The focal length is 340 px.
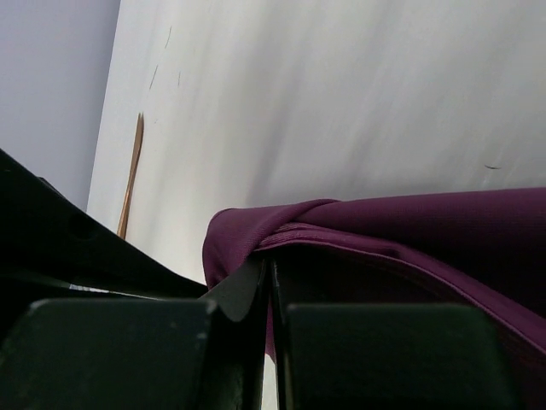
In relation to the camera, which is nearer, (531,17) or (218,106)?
(531,17)

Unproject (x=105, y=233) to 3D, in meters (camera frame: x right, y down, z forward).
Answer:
(-0.056, 0.010, 0.110)

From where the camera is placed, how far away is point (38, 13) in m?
0.42

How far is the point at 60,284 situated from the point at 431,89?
0.13 meters

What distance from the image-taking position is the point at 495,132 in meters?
0.09

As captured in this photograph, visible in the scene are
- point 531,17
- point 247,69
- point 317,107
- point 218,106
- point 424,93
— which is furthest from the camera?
point 218,106

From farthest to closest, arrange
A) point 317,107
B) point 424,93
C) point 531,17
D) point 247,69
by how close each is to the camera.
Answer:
point 247,69 → point 317,107 → point 424,93 → point 531,17

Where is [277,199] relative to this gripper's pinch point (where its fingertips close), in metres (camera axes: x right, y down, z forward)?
(0.004, -0.020, 0.009)

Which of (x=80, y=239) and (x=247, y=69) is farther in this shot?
(x=247, y=69)

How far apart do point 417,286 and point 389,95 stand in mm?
64

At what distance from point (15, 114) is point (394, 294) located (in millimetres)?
547

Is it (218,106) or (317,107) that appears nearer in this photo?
(317,107)

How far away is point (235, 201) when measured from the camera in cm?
18.7

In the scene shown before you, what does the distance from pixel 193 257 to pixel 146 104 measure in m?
0.18

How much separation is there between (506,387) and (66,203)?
4.35 inches

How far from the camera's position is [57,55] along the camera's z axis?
0.45m

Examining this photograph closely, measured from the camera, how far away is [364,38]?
4.85 inches

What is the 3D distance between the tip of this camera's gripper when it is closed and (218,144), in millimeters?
84

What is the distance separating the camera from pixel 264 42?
0.569 feet

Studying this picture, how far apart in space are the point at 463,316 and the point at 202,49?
0.24 m

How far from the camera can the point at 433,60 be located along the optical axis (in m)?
0.10

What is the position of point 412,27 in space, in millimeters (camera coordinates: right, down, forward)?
(45, -58, 108)

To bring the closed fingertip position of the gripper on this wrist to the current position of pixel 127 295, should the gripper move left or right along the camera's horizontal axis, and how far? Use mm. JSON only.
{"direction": "left", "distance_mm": 49}

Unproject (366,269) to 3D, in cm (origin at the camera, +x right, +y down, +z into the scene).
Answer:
(2.8, 2.0, 10.3)

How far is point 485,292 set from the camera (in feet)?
0.26

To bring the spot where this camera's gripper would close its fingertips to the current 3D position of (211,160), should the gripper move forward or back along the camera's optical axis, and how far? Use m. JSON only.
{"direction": "forward", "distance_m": 0.062}

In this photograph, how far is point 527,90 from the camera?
8.3cm
